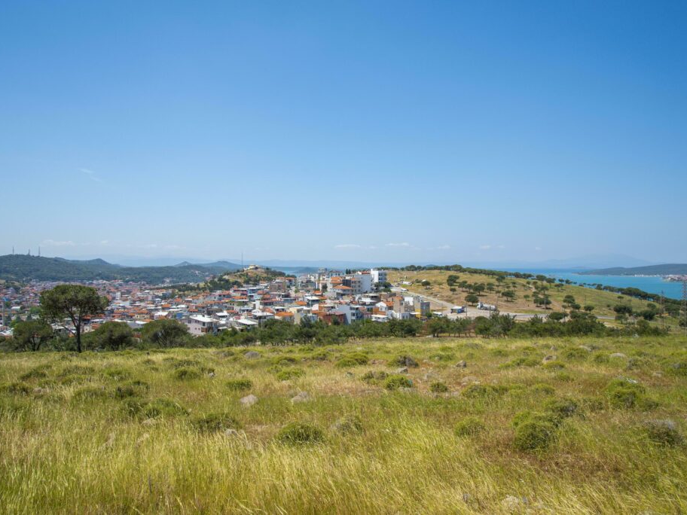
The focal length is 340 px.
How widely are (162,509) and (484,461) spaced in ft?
12.8

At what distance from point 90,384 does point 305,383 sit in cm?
623

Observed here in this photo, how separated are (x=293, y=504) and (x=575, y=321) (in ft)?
148

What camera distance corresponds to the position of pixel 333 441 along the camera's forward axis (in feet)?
17.6

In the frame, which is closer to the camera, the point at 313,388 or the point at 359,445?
the point at 359,445

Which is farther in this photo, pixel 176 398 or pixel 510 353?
pixel 510 353

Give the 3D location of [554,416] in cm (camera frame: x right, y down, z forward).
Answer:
(373, 285, 594)

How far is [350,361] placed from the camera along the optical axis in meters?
14.8

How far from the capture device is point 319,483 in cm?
365

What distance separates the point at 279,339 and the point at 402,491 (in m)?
37.2

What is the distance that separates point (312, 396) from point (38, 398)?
6.79 meters

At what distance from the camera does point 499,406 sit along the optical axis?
739 cm

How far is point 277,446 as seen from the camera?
5.17m

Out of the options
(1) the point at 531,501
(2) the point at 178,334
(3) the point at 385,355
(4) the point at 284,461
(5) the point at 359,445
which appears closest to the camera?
(1) the point at 531,501

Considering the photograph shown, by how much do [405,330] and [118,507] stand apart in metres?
46.4

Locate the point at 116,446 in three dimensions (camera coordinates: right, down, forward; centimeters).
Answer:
(-339, 285, 498)

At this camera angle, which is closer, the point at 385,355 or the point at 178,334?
the point at 385,355

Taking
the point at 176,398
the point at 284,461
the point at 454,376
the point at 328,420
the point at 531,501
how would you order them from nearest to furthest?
the point at 531,501 → the point at 284,461 → the point at 328,420 → the point at 176,398 → the point at 454,376

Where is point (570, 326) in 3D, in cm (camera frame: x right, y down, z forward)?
(2526, 782, 3734)

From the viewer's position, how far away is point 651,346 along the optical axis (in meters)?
18.8

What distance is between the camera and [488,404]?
7658mm

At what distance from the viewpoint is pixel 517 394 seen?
8.45m

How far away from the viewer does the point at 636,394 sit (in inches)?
300
